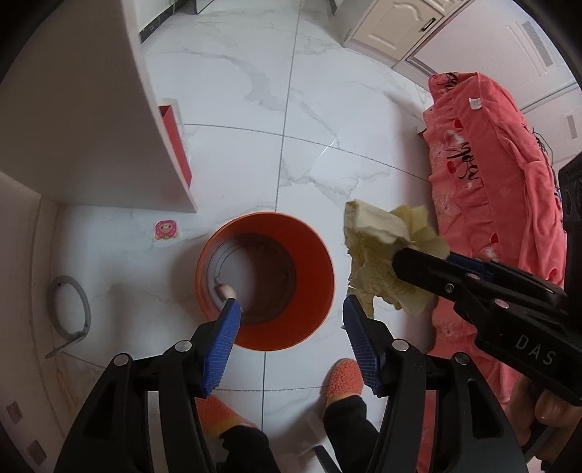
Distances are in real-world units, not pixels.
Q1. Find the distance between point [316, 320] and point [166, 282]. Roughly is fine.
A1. Straight line: 40cm.

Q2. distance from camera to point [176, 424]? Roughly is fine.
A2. That's 4cm.

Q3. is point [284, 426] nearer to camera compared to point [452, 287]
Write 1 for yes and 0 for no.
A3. 0

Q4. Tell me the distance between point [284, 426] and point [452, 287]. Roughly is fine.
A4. ~71cm

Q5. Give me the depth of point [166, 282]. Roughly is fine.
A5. The depth is 51cm.

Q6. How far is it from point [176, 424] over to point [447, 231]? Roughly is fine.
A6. Somewhere around 87cm.

